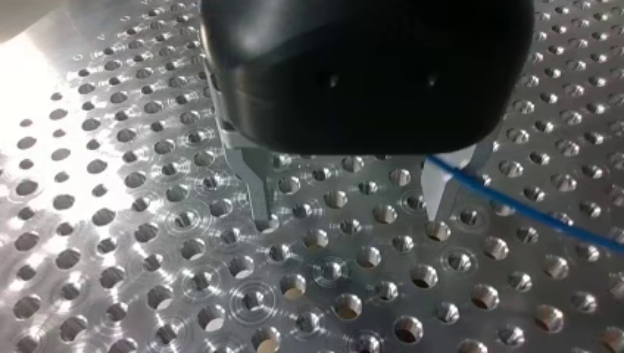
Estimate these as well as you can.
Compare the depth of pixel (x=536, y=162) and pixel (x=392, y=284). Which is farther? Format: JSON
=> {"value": "pixel (x=536, y=162)"}
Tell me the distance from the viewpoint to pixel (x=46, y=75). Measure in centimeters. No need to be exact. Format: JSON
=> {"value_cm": 23}
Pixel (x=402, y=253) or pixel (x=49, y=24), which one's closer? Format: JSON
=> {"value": "pixel (x=402, y=253)"}
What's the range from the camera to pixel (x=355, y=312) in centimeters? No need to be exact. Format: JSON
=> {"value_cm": 15}
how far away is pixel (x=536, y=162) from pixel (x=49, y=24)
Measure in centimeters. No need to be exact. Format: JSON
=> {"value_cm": 27}
